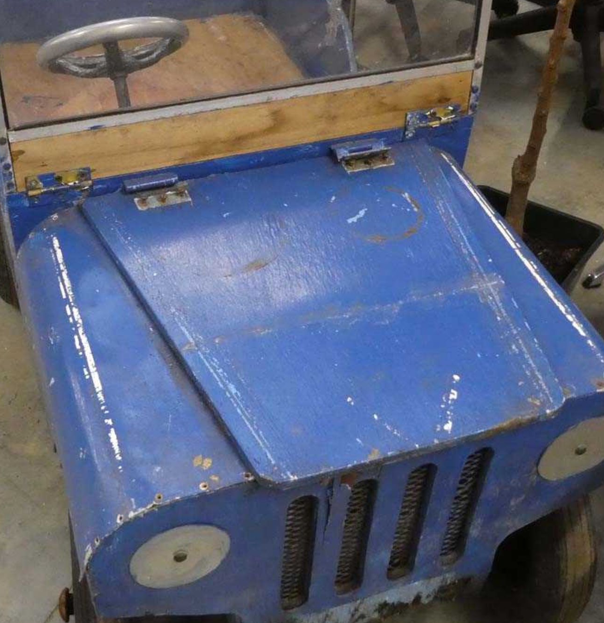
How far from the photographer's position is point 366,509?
150 centimetres

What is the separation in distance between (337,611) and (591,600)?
0.64 metres

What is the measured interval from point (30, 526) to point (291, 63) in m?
1.23

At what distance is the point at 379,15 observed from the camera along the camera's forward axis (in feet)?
6.41

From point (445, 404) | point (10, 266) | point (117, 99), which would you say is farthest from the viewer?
point (10, 266)

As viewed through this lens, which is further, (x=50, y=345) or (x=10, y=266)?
(x=10, y=266)

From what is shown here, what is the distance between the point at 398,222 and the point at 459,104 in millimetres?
376

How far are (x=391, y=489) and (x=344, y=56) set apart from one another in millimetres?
992

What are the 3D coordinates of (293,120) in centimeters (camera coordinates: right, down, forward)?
(-2, -39, 181)

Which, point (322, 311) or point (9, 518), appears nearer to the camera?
point (322, 311)

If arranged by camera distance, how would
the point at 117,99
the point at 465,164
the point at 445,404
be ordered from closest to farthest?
1. the point at 445,404
2. the point at 117,99
3. the point at 465,164

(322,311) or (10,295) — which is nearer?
(322,311)

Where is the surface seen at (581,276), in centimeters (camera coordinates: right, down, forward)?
(83, -10, 266)

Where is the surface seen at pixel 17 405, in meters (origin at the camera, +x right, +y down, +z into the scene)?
(-0.73, 0.24, 2.28)

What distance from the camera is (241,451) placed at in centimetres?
133

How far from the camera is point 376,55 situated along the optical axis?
1.91 metres

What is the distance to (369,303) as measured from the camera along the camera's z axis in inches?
61.6

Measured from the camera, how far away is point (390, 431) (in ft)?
4.54

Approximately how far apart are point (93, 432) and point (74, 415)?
0.20 ft

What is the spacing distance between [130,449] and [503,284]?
72cm

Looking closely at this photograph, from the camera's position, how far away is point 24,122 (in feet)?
5.31

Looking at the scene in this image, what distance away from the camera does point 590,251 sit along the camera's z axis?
89.8 inches

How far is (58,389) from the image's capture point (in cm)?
148
